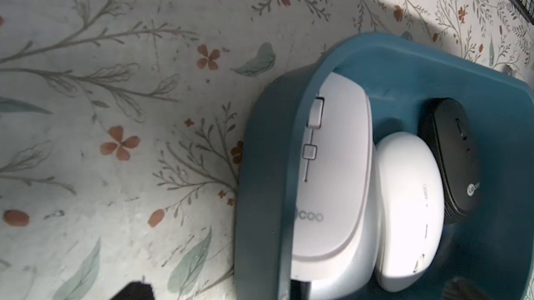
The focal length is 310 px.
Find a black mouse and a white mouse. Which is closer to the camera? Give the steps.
Black mouse: pixel (445, 128), depth ~ 24.0 cm
White mouse: pixel (405, 166), depth ~ 20.4 cm
Comparison: 20.4 < 24.0
Closer to the camera: white mouse
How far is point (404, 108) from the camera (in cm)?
24.1
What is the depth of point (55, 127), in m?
0.120
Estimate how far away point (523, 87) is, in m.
0.218
